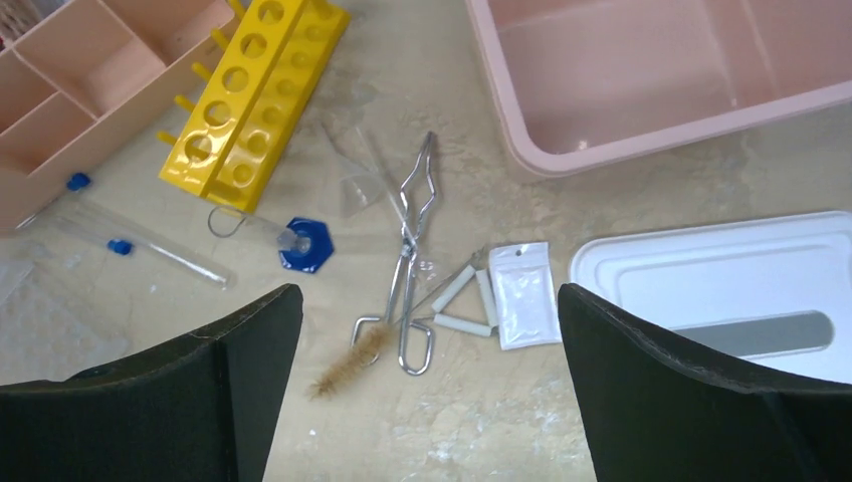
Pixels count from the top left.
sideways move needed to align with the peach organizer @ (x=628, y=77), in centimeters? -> Roughly 19.7 cm to the right.
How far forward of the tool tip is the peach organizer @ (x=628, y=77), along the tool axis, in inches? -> Around 12.8 in forward.
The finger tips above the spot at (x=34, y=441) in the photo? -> Yes.
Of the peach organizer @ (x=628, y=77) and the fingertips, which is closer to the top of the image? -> The peach organizer @ (x=628, y=77) is nearer the top of the image than the fingertips.
